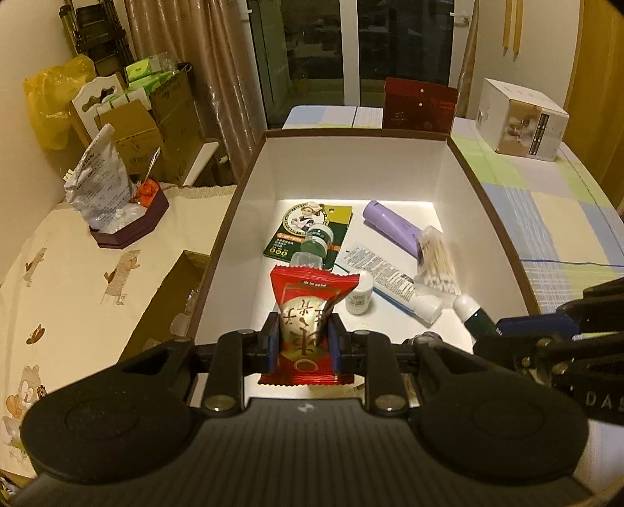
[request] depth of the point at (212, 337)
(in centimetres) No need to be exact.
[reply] 21 centimetres
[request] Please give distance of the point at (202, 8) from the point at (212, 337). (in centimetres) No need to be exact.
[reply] 130 centimetres
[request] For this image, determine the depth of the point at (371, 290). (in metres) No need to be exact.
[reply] 0.27 metres
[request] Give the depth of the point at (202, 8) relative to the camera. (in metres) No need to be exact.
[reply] 0.85 metres
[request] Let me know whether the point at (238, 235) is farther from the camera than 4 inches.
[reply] yes
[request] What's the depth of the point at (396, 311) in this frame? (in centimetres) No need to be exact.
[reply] 29 centimetres
